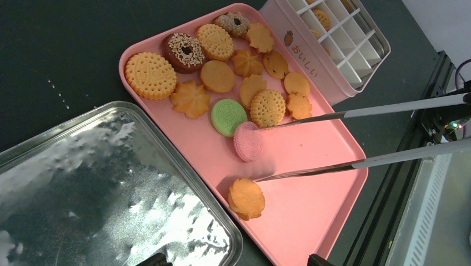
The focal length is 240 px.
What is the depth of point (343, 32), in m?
0.361
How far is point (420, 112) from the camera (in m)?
0.527
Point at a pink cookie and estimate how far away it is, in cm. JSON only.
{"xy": [247, 142], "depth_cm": 26.1}
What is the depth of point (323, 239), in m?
0.287
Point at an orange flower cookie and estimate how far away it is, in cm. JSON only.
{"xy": [246, 198], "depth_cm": 23.4}
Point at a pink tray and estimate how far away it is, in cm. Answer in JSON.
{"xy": [311, 183], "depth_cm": 30.3}
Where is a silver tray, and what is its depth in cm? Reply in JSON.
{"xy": [111, 183], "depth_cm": 19.3}
